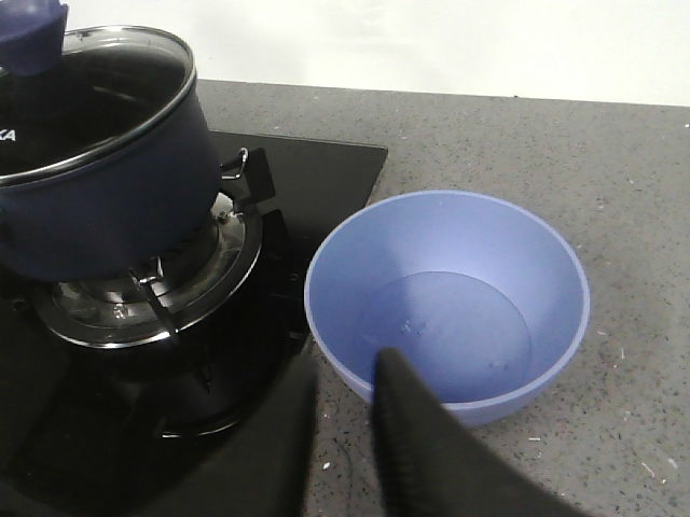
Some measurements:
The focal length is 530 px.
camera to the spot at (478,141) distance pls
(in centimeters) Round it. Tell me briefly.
Somewhere near 49 centimetres.
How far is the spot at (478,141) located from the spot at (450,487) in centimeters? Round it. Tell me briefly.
Roughly 45 centimetres in a straight line.
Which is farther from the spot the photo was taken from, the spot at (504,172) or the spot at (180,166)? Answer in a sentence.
The more distant is the spot at (504,172).
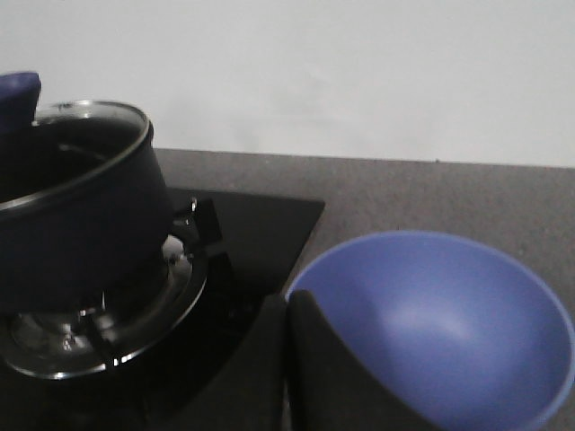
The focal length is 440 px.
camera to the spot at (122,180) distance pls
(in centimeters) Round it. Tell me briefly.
Somewhere near 29 centimetres.
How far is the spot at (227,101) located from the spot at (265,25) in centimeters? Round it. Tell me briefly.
Roughly 11 centimetres in a straight line.
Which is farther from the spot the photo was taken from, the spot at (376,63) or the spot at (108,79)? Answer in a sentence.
The more distant is the spot at (108,79).
